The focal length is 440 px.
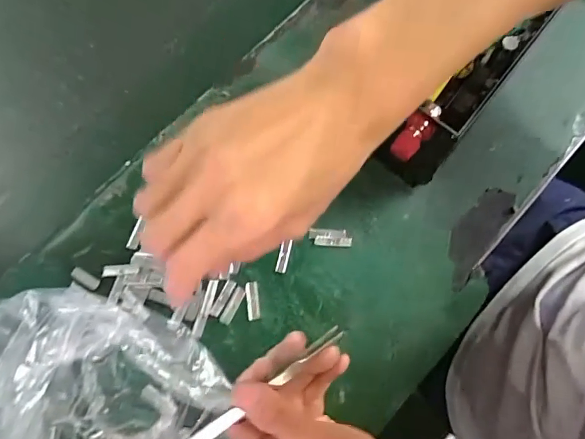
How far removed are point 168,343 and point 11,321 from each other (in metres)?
0.112

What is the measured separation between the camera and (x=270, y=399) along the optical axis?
0.265 m

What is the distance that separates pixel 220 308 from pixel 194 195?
17.4 centimetres

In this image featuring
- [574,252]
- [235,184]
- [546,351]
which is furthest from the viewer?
[574,252]

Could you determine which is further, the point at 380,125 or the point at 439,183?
the point at 439,183

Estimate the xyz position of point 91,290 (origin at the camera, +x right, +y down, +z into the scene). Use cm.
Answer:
(-16.2, 5.9, 37.2)

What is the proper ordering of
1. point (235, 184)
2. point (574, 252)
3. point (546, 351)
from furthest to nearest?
point (574, 252), point (546, 351), point (235, 184)

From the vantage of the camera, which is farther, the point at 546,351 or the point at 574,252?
the point at 574,252

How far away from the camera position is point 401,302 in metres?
0.350

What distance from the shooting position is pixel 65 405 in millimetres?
353

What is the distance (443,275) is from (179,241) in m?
0.229

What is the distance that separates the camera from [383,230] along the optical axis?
0.370 metres

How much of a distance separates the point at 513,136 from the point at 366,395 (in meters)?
0.252

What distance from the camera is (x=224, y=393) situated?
1.053ft

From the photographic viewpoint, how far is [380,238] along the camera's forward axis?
0.368 meters

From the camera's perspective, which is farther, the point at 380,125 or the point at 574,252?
the point at 574,252

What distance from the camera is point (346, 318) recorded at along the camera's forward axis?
351 mm

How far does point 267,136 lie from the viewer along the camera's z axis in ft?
0.691

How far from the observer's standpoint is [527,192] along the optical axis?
0.364 metres

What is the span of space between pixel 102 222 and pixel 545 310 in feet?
1.407

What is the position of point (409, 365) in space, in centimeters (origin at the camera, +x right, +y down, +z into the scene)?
(9.3, 11.5, 33.8)

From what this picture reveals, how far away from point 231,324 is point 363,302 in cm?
10.8

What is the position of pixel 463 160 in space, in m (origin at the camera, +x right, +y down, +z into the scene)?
(0.148, -0.051, 0.374)
